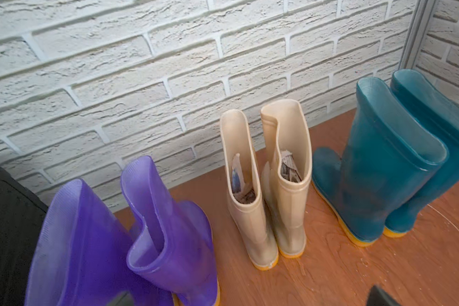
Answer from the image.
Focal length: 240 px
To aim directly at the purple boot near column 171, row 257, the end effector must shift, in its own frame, down.
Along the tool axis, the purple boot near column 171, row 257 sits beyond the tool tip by 4.7 inches.
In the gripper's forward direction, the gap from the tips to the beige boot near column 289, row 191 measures 7.0 inches.
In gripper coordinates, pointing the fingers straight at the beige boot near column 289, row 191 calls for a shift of 1.8 inches to the right and 2.8 inches down.
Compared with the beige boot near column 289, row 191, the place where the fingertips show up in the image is lower.
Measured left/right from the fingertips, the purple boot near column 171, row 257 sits 3.3 inches to the left.
